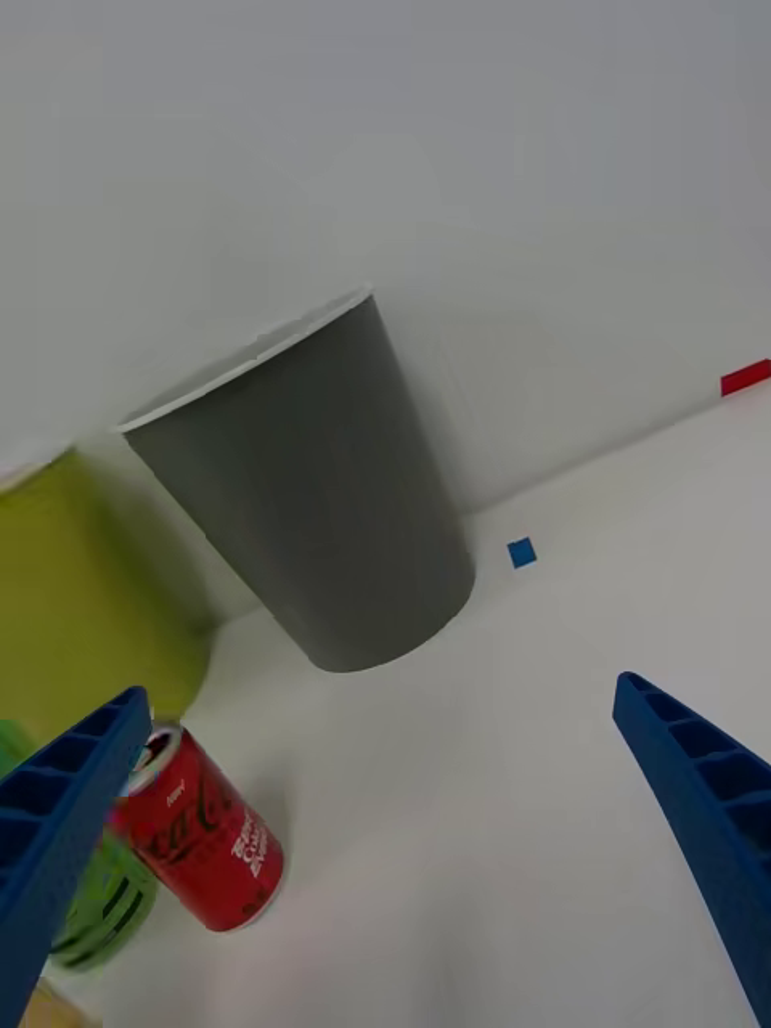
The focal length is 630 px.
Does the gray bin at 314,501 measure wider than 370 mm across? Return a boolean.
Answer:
false
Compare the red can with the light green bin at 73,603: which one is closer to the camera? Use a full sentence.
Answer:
Comparing the red can and the light green bin at 73,603, the smaller distance from the camera belongs to the red can.
